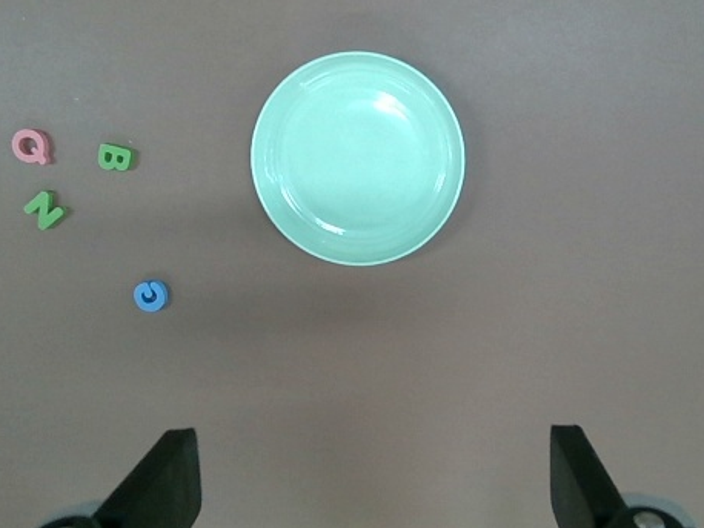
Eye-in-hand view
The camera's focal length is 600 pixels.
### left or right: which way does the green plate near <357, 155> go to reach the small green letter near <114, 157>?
Left

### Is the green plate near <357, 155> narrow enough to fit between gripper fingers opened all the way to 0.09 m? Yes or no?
No

